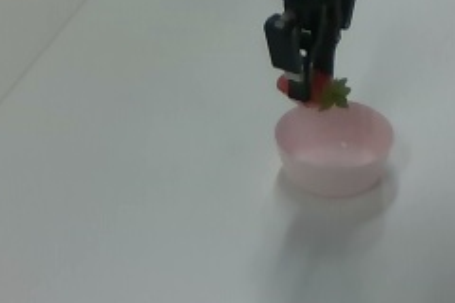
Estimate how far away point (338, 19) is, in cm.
106.0
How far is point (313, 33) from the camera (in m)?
1.027
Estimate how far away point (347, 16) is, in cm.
108.8
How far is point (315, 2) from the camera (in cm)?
102.0
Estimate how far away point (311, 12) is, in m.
1.020
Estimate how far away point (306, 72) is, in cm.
105.3
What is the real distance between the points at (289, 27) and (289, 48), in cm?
2.3
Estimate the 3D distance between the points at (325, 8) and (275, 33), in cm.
5.5
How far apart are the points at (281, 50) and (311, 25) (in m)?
0.039
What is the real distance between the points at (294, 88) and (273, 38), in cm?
7.0
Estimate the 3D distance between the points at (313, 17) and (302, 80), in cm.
6.5
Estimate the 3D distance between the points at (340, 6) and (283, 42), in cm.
8.4
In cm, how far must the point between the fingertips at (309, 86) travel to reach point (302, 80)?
3.7
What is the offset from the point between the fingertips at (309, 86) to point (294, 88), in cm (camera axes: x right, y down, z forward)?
-1.8, 0.3, -3.5
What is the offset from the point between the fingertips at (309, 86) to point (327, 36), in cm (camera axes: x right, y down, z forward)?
1.4, -4.6, -1.2
